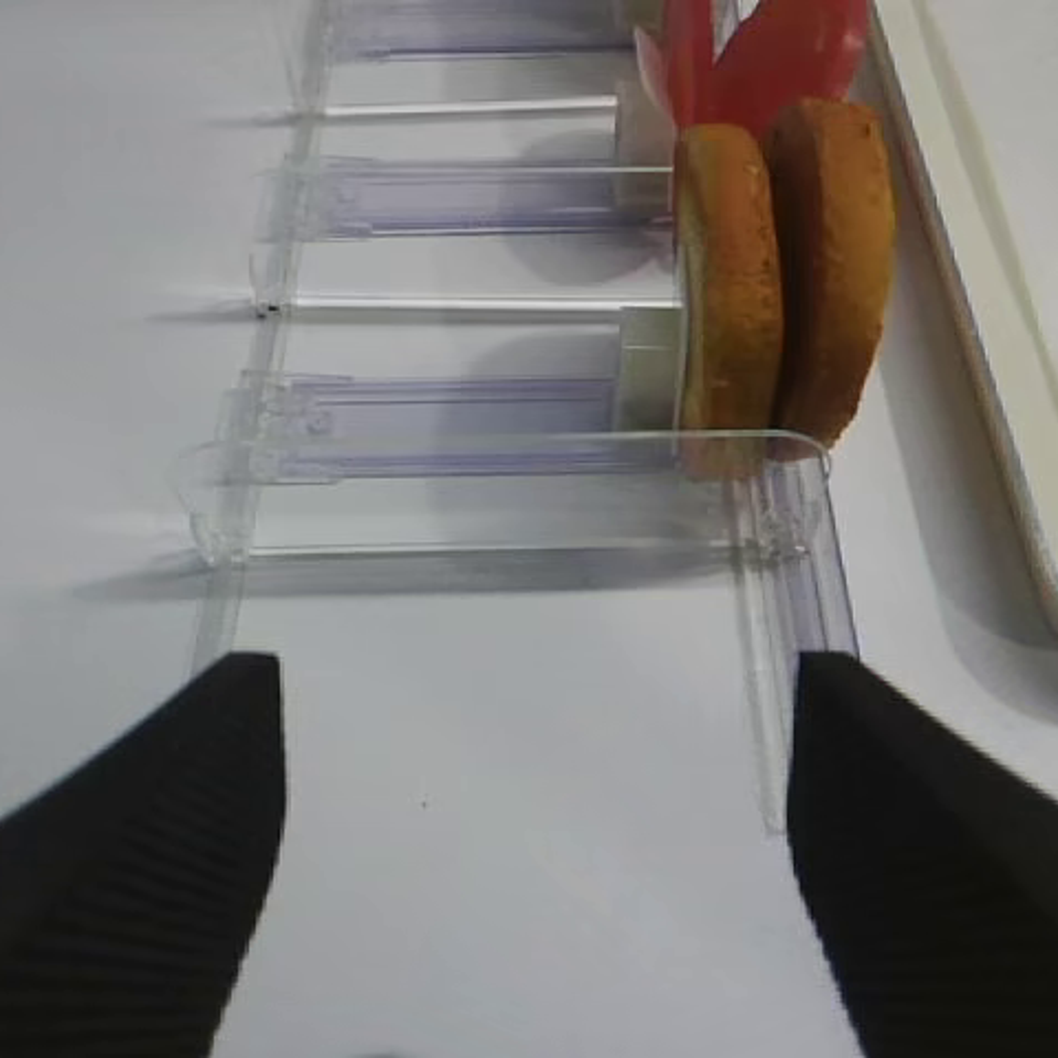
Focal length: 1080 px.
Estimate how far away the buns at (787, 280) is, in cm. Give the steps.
Physical size ≈ 8.4 cm
Endpoints: (784, 114), (790, 429)
Size in pixels = √((790 - 784)² + (429 - 114)²) = 315 px
Depth = focal length × physical size / size in pixels = 1080 × 8.4 / 315 = 28.8 cm
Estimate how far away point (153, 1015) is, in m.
0.084
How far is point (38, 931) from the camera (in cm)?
6.5
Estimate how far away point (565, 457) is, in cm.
34.8
